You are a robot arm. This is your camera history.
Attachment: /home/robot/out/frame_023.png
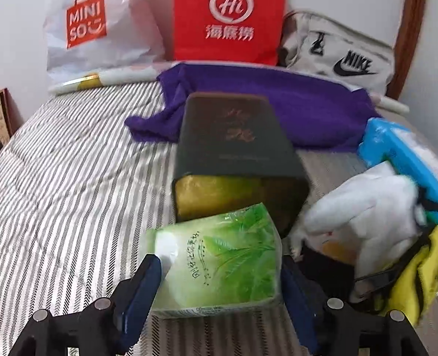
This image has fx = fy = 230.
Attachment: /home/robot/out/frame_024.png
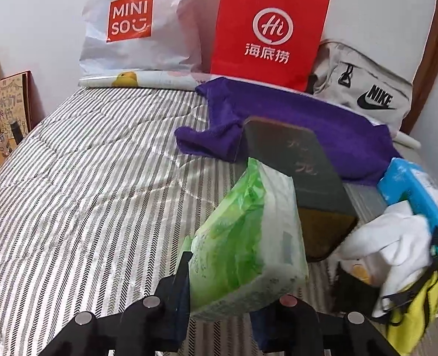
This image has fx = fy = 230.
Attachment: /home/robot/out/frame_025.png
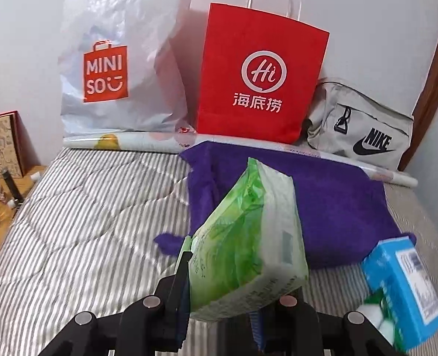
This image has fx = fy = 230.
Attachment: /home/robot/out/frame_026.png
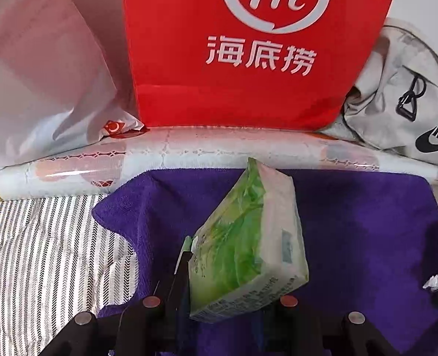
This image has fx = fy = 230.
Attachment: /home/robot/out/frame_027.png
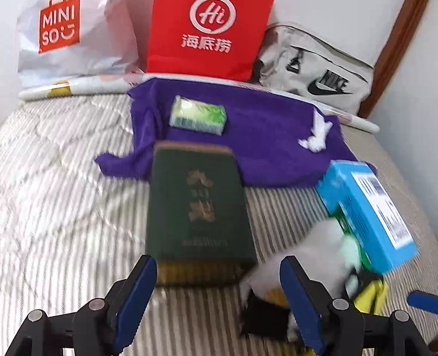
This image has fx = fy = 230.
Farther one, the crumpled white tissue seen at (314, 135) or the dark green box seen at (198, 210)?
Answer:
The crumpled white tissue.
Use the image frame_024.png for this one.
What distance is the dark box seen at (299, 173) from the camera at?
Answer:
Approximately 15.2 cm.
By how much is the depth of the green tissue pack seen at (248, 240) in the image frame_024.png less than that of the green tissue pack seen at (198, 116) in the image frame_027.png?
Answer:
24.2 cm.
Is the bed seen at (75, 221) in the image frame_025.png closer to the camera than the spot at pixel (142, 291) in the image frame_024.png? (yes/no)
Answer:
No.
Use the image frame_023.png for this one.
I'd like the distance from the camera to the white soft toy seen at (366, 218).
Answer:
Approximately 11.0 cm.
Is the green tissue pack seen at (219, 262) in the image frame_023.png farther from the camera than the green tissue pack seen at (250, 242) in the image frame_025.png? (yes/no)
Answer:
Yes.
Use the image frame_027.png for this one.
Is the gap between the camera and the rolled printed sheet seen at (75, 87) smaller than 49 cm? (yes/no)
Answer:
Yes.
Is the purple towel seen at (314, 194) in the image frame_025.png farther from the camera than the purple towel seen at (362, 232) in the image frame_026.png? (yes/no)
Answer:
Yes.
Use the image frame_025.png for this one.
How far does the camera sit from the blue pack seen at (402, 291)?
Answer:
Approximately 18.0 cm.
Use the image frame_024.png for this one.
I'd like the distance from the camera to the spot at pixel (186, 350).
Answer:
Approximately 10.8 cm.
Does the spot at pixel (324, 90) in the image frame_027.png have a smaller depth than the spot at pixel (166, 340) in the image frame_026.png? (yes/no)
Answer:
No.
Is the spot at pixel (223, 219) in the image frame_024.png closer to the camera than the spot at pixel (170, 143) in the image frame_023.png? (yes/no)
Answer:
Yes.
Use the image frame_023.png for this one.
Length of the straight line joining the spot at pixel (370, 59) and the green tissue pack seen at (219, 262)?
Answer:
Approximately 60.2 cm.
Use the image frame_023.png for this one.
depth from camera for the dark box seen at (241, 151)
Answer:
Approximately 12.9 cm.
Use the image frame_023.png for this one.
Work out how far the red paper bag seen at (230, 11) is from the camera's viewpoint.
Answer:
Approximately 36.7 cm.
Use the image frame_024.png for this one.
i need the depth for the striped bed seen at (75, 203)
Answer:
Approximately 17.7 cm.
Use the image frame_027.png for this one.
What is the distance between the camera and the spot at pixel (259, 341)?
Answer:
Approximately 15.8 cm.
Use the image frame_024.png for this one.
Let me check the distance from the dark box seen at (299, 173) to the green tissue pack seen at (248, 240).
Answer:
Approximately 10.0 cm.
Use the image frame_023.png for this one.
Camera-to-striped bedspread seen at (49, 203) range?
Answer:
Approximately 16.7 cm.
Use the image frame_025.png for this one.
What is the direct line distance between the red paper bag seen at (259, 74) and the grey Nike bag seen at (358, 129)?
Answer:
Approximately 25.6 cm.
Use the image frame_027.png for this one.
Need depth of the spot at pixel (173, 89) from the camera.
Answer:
Approximately 36.1 cm.
